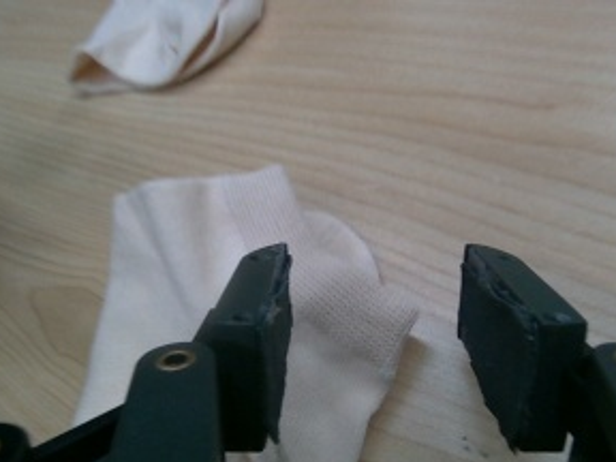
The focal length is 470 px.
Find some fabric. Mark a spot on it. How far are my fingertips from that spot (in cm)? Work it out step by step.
Where the fingertips would meet: at (376, 283), depth: about 11.2 cm
Fabric: at (155, 41), depth: about 22.2 cm
Forward = object depth - fingertip depth = 22.2 - 11.2 = 11.0 cm
Right of the fingertips: about -9.7 cm
Down from the fingertips: about -10.9 cm
Distance = sqrt(forward^2 + right^2 + down^2) = sqrt(11.0^2 + (-9.7)^2 + (-10.9)^2) = 18.3 cm
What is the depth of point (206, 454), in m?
0.05
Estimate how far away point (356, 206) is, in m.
0.15
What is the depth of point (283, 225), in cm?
11.3
